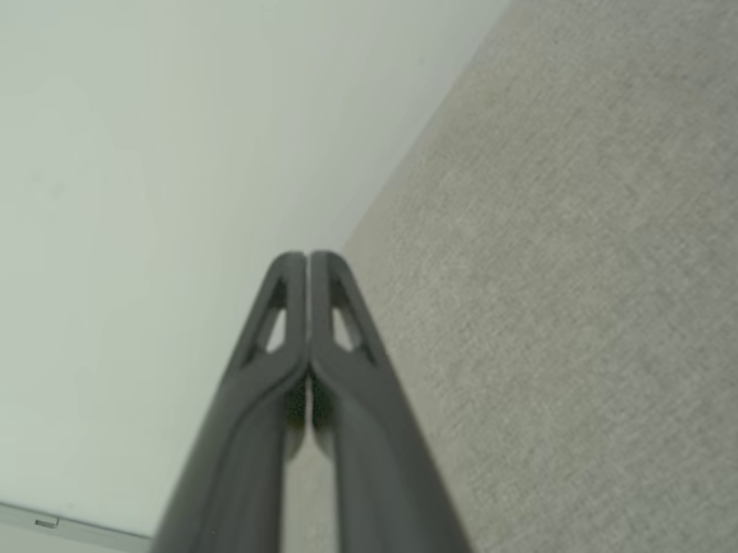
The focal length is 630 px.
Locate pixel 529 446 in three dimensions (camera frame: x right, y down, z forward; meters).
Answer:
(0.056, 0.059, 0.232)

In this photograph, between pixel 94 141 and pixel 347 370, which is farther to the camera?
pixel 94 141

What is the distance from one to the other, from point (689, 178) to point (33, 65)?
1.936 feet

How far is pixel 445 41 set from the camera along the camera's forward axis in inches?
23.90

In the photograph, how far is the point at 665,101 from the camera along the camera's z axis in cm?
23.4

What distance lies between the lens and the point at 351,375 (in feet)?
0.264

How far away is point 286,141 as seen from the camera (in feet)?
2.153

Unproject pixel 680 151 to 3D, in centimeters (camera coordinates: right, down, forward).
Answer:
(10.4, -4.2, 22.0)

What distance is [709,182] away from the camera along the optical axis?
0.206 m

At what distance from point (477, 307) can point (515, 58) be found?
0.152m

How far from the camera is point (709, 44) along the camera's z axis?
22.5 centimetres

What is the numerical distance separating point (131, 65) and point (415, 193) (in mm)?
360

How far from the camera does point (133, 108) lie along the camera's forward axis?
61.3 centimetres

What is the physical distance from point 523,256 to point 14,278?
2.217 feet

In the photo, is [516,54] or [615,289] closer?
[615,289]

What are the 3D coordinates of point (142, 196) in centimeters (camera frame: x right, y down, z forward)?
(-25.3, -9.0, 67.7)

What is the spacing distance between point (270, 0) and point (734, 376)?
1.692ft

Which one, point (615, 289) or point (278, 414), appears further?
point (615, 289)

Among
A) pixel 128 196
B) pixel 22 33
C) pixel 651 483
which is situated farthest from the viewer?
pixel 128 196

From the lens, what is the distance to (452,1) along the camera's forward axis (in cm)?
58.5

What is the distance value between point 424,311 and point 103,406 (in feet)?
2.341

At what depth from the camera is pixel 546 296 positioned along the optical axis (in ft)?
0.819

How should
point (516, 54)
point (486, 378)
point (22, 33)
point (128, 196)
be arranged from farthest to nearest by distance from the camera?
point (128, 196)
point (22, 33)
point (516, 54)
point (486, 378)
